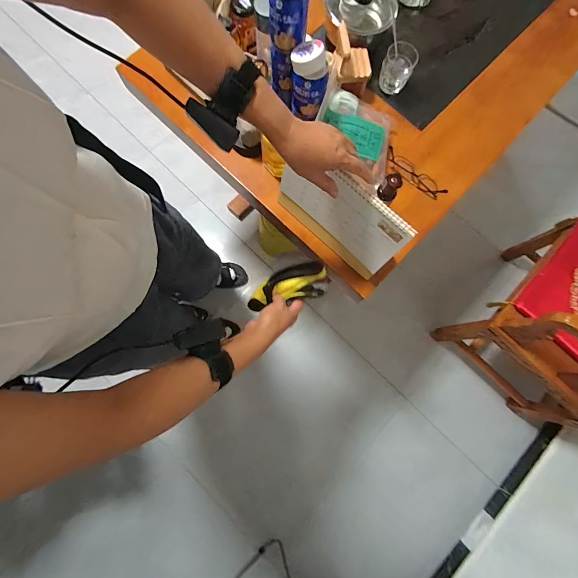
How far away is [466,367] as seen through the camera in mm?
1381

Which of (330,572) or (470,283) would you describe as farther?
(470,283)

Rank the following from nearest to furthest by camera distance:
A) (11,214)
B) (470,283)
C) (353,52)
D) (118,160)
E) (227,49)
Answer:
(11,214), (227,49), (118,160), (353,52), (470,283)

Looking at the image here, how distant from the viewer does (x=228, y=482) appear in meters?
1.36

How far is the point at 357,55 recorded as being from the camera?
28.08 inches

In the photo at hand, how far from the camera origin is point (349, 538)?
1.24 metres

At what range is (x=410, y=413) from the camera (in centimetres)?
136.2

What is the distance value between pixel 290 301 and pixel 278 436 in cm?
103.6

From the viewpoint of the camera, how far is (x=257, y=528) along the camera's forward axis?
1265 millimetres

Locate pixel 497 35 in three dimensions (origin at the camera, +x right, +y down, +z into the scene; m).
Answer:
(0.532, -0.647, 0.822)

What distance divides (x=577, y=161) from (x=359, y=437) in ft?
5.99

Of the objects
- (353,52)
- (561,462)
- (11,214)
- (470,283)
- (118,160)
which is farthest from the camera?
(470,283)

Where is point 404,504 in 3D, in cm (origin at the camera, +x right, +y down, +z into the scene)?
(44.8, 83.9, 125.3)

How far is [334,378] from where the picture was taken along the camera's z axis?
141.9 centimetres

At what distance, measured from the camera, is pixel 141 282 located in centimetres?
45.1

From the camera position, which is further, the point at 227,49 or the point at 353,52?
the point at 353,52

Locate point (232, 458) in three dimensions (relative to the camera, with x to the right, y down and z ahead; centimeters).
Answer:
(-24.5, 73.7, 140.1)

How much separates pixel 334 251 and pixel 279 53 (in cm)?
37.9

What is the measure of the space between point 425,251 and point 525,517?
1.10 m

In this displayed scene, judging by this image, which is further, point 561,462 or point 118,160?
point 561,462

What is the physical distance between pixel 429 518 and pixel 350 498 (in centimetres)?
29.6

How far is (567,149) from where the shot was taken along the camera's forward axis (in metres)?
1.70

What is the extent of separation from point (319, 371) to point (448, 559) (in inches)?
32.52
